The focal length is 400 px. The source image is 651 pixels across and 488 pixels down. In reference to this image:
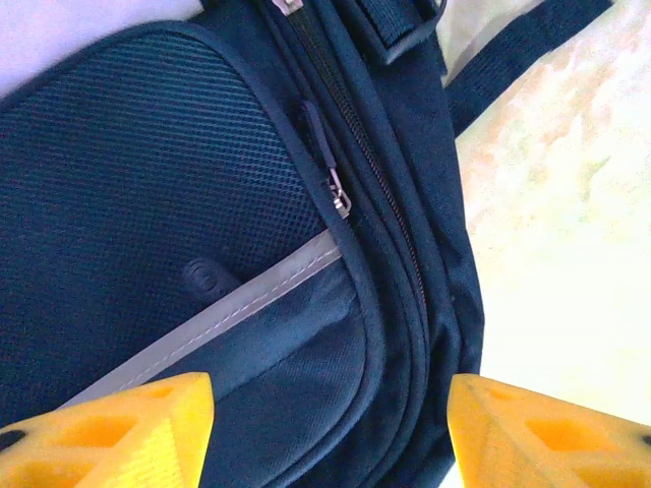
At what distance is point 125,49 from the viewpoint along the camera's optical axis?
13.2 centimetres

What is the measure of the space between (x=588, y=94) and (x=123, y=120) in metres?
0.226

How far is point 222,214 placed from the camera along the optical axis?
13.4cm

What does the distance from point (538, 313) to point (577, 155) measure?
87 millimetres

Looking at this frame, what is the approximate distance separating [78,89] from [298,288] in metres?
0.101

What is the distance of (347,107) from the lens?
0.144 metres

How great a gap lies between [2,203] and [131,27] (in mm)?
78

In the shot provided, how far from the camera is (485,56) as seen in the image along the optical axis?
200 millimetres

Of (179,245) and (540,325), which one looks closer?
(179,245)

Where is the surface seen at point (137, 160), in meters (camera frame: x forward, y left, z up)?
(0.135, 0.064, 0.028)

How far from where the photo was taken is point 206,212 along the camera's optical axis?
135mm

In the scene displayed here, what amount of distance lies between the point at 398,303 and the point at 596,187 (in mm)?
146

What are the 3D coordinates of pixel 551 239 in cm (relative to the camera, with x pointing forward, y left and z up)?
(21.2, -12.1, 0.2)

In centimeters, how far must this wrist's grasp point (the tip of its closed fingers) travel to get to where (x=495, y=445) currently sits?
3.9

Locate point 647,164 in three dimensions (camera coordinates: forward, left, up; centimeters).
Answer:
(21.1, -17.2, 4.3)

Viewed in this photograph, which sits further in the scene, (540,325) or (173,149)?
(540,325)

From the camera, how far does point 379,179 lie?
0.473 feet

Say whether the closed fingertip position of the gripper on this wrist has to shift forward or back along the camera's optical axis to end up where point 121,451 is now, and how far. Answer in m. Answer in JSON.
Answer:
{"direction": "back", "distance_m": 0.037}

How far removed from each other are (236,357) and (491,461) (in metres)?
0.082

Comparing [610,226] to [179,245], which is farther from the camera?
[610,226]

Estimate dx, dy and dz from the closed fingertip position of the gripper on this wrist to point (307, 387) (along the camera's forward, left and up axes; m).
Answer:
(0.037, 0.007, -0.018)

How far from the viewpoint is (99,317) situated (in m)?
0.139

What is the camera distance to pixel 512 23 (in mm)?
199

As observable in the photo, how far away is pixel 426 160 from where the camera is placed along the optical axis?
0.153 m

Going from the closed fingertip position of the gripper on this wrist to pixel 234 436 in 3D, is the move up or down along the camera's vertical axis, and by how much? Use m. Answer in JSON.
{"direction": "down", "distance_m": 0.035}
